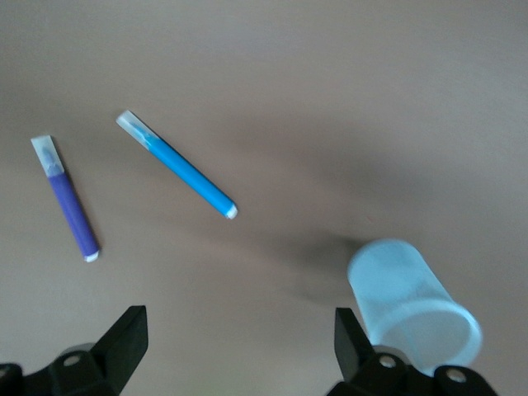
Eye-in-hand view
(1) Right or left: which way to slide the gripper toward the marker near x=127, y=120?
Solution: Hmm, left.
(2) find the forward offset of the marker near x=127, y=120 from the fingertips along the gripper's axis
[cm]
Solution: Around 13.1 centimeters forward.
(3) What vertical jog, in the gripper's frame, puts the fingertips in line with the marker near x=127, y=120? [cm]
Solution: Shift 11.5 centimeters up.
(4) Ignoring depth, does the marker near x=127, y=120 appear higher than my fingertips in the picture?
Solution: Yes.
